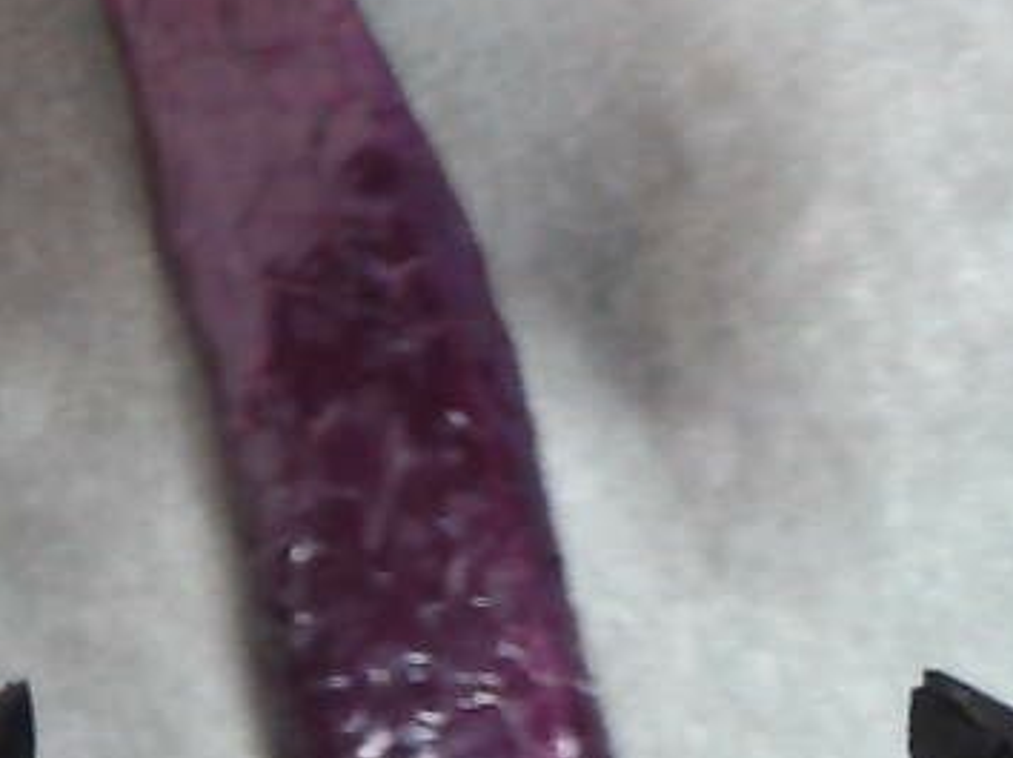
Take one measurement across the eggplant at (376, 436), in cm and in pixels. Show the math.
Actual size ≈ 3.6 cm
Edges: (220, 472), (524, 403)
Size in the image = √((524 - 220)² + (472 - 403)²) = 312 px
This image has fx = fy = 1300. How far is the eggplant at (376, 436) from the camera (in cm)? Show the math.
Depth = focal length · actual size / size in the image = 1300 · 3.6 / 312 = 15.0 cm
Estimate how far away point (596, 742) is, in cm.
16.0
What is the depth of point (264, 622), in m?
0.15
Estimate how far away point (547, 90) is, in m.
0.17
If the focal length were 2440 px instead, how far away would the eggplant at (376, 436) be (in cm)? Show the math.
Depth = focal length · actual size / size in the image = 2440 · 3.6 / 312 = 28.2 cm
